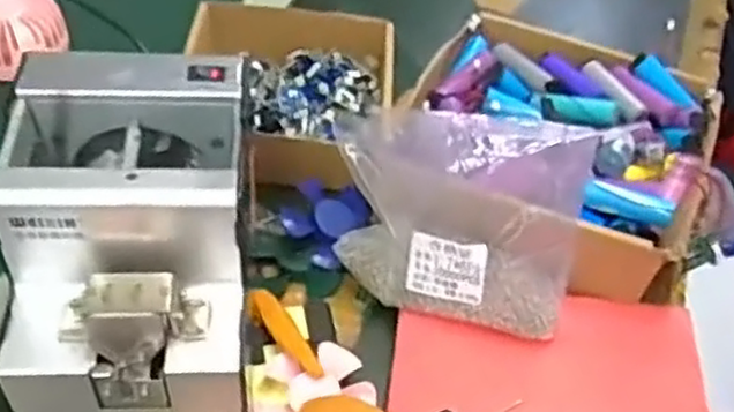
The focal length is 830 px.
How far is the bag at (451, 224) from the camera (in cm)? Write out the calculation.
Edge pixels: (339, 140), (598, 140)
Real size ≈ 16.9 cm
Apparent size = 598 - 339 = 259 px
Depth = focal length × real size / apparent size = 830 × 16.9 / 259 = 54.2 cm
